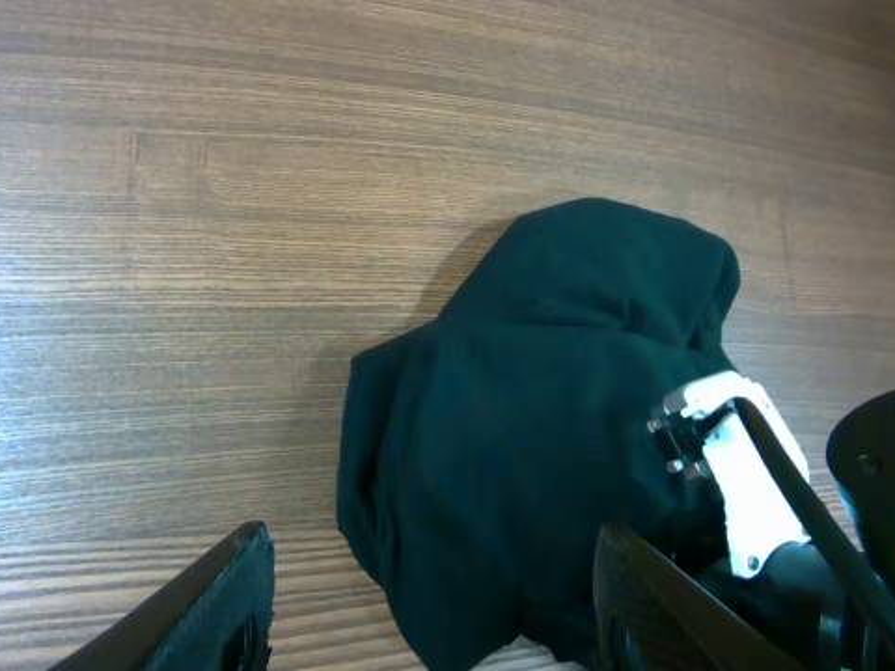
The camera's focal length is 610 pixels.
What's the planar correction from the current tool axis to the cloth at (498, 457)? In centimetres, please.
right: 3.1 cm and down: 12.1 cm
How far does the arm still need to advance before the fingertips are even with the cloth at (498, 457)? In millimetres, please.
182 mm
